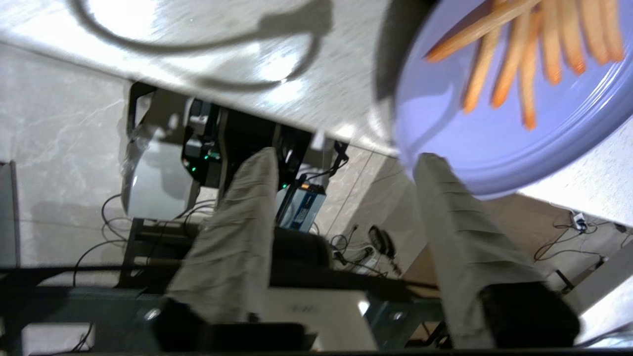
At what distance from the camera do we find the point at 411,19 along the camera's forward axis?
7.90 inches

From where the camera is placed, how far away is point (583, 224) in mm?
1996

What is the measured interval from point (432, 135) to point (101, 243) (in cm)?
146.9

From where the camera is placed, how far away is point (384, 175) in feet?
4.718

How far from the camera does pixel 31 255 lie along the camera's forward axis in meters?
1.288

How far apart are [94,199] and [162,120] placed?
2.017 ft

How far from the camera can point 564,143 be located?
0.290 meters

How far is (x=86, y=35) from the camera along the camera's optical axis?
0.165 meters

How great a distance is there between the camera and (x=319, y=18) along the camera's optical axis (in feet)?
0.613

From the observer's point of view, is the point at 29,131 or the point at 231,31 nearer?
the point at 231,31

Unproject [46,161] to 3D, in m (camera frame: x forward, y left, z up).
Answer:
(1.079, 0.897, 0.067)

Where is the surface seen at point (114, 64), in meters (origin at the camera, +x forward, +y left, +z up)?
(0.175, 0.109, 0.064)

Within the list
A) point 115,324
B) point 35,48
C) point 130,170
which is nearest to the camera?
point 35,48

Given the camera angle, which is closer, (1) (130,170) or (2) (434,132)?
(2) (434,132)

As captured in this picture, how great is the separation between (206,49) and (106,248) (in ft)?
4.778

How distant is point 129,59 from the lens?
0.175m

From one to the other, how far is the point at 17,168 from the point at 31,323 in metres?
1.077

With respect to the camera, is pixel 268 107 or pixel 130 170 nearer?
pixel 268 107

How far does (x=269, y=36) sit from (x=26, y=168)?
1.293 meters

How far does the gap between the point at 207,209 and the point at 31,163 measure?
58.5 cm

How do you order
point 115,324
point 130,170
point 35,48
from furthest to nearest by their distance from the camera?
point 130,170 → point 115,324 → point 35,48

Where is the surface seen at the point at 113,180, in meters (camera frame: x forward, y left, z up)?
(1.168, 0.729, 0.006)

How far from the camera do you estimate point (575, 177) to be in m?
0.338
